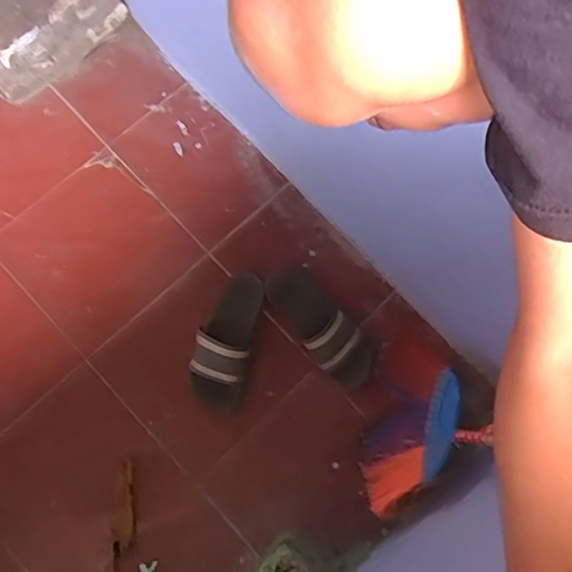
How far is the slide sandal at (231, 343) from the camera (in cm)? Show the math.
Opposite edges: (241, 273), (210, 408)
Physical size: about 26.7 cm
Size in the image = sqrt((241 - 210)^2 + (408 - 273)^2) = 139 px
Focal length: about 580 px
Depth = focal length * physical size / size in the image = 580 * 26.7 / 139 = 111.4 cm
